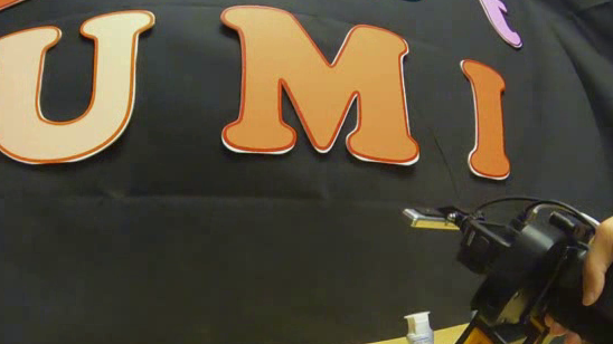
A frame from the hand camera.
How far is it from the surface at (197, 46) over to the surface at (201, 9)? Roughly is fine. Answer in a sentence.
The segment joining the surface at (197, 46) and the surface at (201, 9) has a length of 10 centimetres.
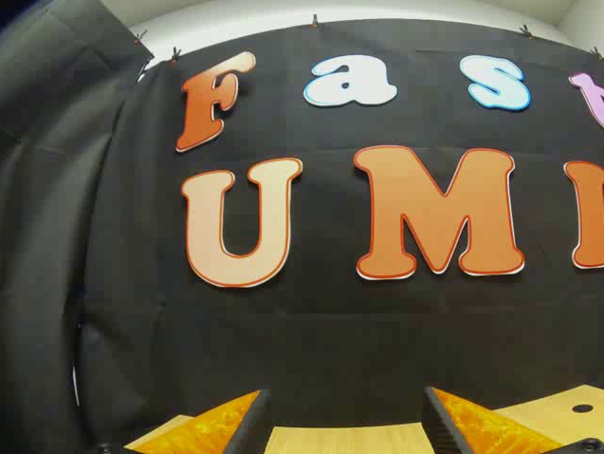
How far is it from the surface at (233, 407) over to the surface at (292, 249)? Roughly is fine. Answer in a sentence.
The segment joining the surface at (233, 407) and the surface at (292, 249) has a length of 49 centimetres.
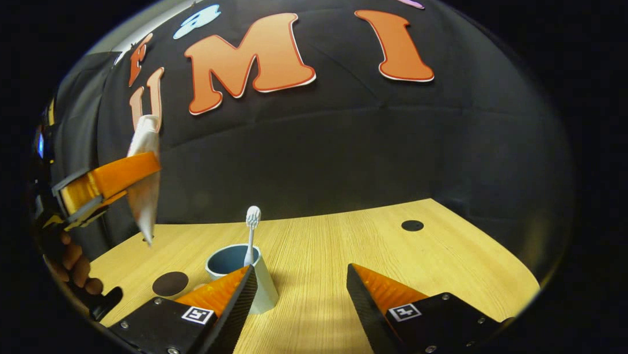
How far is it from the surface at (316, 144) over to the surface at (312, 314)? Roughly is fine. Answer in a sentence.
The segment joining the surface at (316, 144) and the surface at (312, 314) has a length of 37 centimetres.
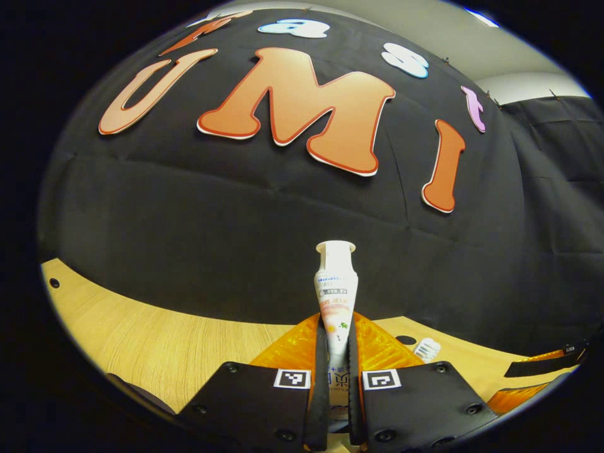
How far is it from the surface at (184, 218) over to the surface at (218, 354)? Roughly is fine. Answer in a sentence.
The segment joining the surface at (184, 218) and the surface at (218, 354) has a length of 30 centimetres.
